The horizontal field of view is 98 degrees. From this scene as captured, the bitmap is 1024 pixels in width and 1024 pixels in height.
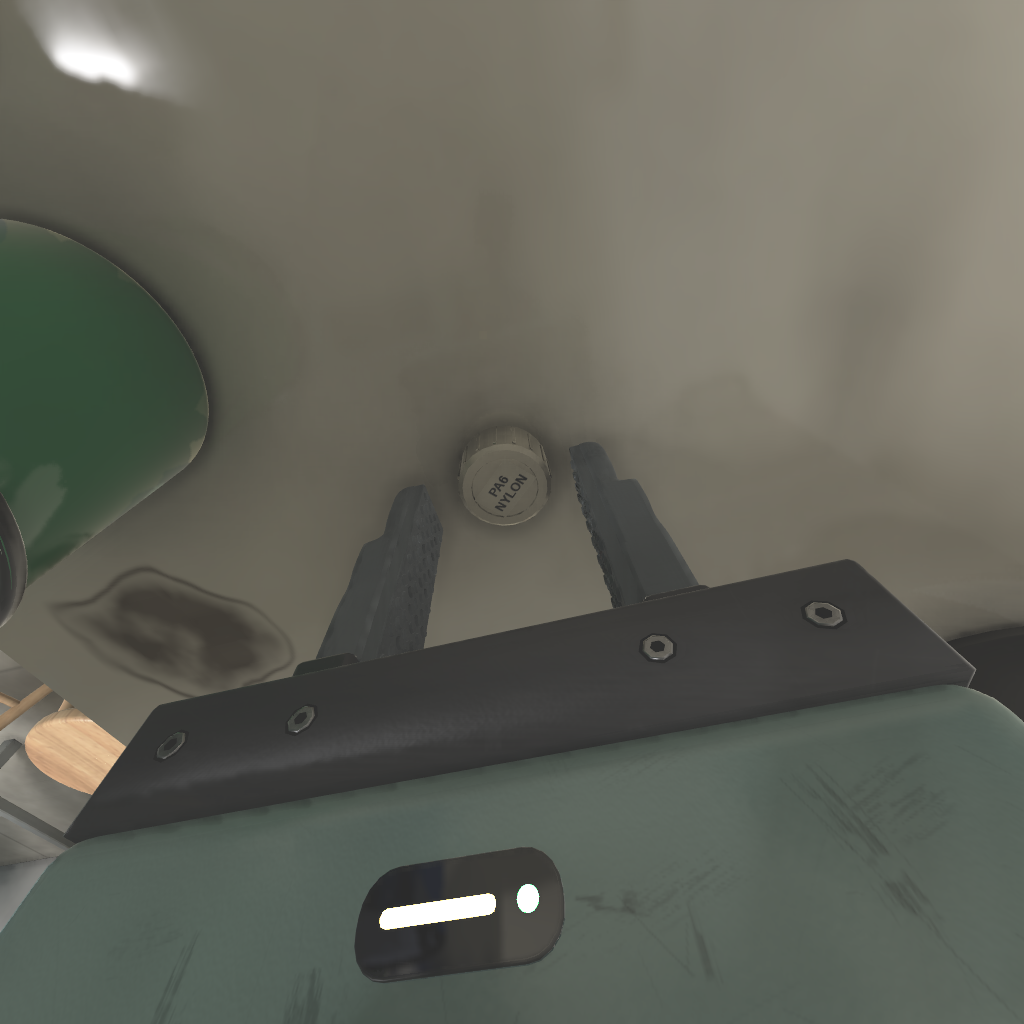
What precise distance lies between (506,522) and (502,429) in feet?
0.108

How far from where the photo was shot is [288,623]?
206 mm

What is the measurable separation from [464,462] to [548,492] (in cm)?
3.1

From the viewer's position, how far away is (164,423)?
0.417 ft

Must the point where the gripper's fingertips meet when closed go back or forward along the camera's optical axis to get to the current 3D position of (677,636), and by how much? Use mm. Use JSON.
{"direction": "back", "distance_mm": 94}

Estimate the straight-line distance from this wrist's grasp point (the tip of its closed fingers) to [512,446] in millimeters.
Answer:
16

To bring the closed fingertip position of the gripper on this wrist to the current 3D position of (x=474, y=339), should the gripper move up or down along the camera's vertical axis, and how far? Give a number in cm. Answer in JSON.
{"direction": "up", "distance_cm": 4.8}

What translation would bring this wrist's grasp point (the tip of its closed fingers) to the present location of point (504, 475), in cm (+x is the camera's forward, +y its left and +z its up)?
(-0.4, -0.1, 0.5)

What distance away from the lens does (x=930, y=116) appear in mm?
117

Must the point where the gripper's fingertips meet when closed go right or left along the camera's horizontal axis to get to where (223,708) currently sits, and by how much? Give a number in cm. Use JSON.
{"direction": "left", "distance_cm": 4.1}

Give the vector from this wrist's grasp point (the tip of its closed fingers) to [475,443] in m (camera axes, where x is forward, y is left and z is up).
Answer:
(0.001, 0.010, 0.016)

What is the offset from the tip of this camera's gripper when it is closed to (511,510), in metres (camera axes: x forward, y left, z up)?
(0.004, -0.003, -0.007)

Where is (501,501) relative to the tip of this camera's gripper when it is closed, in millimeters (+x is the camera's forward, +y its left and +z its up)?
(2, 1, -4)

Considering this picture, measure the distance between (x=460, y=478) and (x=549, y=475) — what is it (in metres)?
0.030

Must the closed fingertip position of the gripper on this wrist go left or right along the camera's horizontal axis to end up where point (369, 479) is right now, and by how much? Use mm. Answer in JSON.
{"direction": "left", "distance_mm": 51}

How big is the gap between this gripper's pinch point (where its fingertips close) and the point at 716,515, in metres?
0.092

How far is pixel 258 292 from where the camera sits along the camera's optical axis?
0.438 ft

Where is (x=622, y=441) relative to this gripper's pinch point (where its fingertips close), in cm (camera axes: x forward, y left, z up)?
(1.1, -4.4, 1.8)

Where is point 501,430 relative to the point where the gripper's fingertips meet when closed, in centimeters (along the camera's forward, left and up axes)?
(0.2, 0.1, 2.1)

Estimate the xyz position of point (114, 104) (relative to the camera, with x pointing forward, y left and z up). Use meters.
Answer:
(0.111, 0.099, 0.102)
